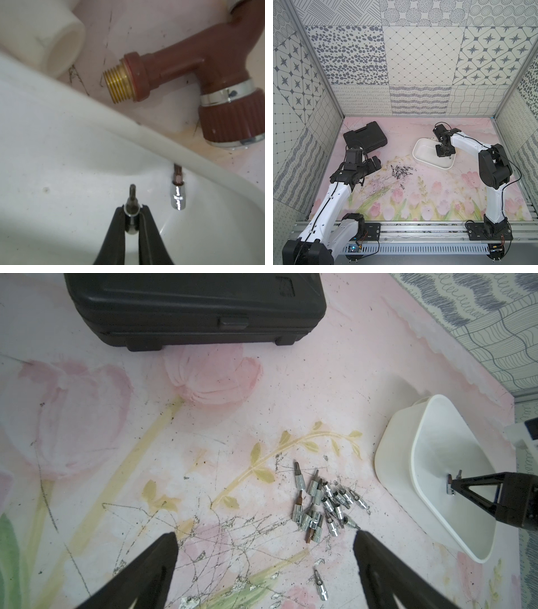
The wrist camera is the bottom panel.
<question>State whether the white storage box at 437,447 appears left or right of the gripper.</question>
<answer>right</answer>
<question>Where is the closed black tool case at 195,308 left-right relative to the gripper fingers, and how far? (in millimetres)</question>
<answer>left by 58 mm</answer>
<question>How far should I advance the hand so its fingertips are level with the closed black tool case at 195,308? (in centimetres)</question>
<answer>12.2 cm</answer>
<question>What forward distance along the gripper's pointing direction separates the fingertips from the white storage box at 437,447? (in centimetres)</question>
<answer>25.2 cm</answer>
